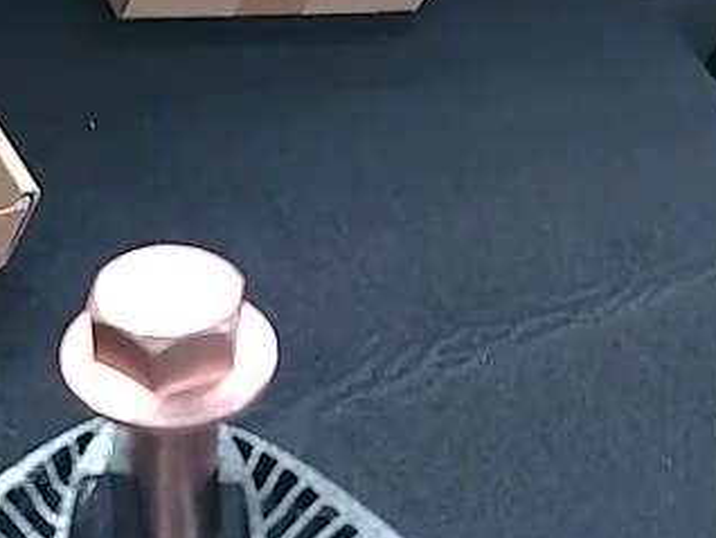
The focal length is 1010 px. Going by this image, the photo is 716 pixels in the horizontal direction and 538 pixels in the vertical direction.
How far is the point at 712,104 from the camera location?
27.05 inches

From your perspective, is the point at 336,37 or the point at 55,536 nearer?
the point at 55,536

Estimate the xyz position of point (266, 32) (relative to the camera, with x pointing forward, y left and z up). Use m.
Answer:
(0.498, 0.045, 0.115)

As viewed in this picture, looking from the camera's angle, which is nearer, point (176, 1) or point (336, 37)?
point (176, 1)

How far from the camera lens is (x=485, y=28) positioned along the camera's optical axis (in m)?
0.60

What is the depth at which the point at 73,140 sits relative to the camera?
1.286ft

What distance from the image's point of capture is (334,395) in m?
0.38

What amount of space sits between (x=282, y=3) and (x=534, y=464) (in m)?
0.25

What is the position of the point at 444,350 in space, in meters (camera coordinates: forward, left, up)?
(0.425, -0.036, -0.034)

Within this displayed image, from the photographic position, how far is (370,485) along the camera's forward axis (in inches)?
14.32

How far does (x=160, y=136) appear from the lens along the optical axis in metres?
0.42

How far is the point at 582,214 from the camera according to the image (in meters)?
0.54

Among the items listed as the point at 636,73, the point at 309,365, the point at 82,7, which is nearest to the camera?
the point at 309,365

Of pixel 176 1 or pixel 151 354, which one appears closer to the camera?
pixel 151 354

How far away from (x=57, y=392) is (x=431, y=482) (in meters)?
0.14

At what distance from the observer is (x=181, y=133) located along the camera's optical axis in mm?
425

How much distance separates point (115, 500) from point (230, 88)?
361 mm

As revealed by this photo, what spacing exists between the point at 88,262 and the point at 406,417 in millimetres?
134

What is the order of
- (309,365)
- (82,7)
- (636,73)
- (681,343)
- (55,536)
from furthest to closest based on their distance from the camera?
(636,73), (681,343), (82,7), (309,365), (55,536)

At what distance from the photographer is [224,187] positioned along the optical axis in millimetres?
417

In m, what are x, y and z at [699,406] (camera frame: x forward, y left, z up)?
(0.484, -0.158, -0.064)

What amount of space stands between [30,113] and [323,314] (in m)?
0.14

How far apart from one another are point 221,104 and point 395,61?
12.3cm
